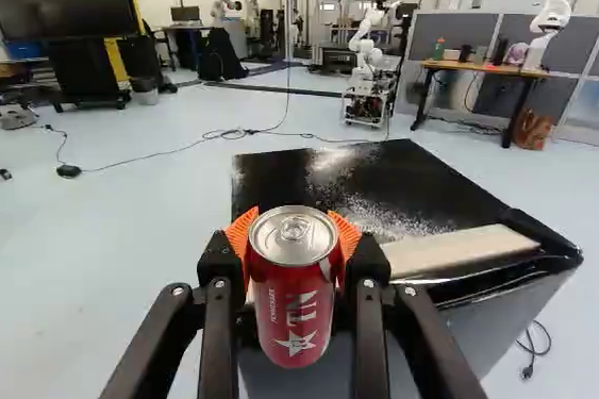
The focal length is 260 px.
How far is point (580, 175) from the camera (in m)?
2.125
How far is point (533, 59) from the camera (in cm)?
231.8
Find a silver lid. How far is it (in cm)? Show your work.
Position in the image: (292, 234)
Edge pixels: (249, 235), (337, 235)
Size in pixels = 337 - 249 = 88 px
Real size: about 5.4 cm
Depth = focal length * real size / size in pixels = 260 * 5.4 / 88 = 16.0 cm
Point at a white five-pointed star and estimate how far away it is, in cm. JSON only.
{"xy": [297, 344], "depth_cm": 17.2}
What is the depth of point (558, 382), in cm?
87.5
